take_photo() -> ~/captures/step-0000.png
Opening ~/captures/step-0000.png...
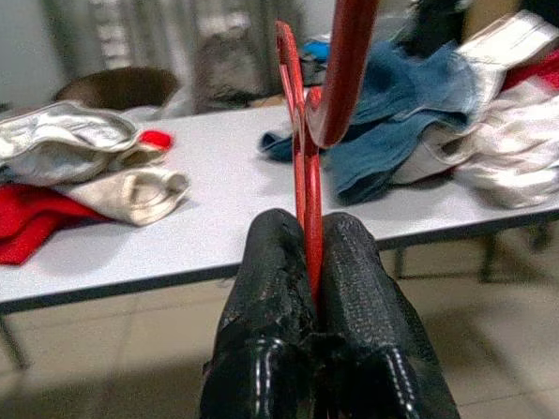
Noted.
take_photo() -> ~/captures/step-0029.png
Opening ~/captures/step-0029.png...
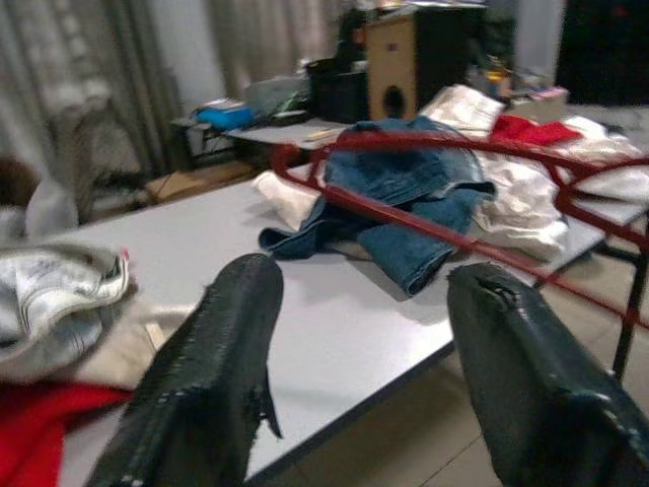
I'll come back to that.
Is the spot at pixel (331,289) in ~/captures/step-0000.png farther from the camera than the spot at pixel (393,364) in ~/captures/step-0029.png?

no

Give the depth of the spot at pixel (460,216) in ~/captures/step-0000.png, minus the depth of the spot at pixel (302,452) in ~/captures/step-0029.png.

11.6 centimetres

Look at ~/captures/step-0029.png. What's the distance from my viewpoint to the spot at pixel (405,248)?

about 47.9 centimetres

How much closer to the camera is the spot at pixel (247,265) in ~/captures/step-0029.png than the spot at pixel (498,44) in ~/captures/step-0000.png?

46.6 centimetres

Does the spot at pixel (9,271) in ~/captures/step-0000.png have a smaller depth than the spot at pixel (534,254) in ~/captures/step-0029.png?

yes

